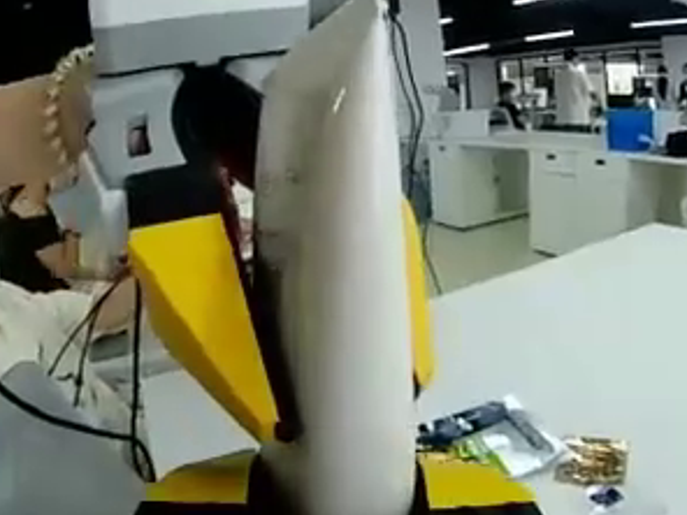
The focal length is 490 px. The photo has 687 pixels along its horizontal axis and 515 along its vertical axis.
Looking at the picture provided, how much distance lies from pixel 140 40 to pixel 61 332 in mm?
756

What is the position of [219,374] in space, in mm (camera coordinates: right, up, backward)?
(-21, -20, -82)

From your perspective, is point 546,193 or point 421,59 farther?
point 421,59

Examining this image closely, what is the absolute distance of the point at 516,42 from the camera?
17.258ft

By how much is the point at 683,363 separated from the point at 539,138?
3199mm

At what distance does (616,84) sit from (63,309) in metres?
6.113

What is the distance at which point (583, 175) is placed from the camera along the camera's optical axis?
8.691 ft

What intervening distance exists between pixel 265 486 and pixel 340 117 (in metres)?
0.076

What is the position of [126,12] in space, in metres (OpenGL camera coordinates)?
(-0.068, 0.076, -0.130)

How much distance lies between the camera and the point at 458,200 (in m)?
3.834

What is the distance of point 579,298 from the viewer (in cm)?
72.1

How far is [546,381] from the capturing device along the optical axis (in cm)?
51.6

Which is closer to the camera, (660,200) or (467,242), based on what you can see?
(660,200)

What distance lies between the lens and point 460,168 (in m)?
3.759

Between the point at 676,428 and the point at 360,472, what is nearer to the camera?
the point at 360,472

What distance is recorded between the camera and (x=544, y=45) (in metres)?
5.194

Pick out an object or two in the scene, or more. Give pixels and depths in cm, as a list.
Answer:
- white tube (335,381): 8.2 cm

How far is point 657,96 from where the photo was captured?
471.2 cm
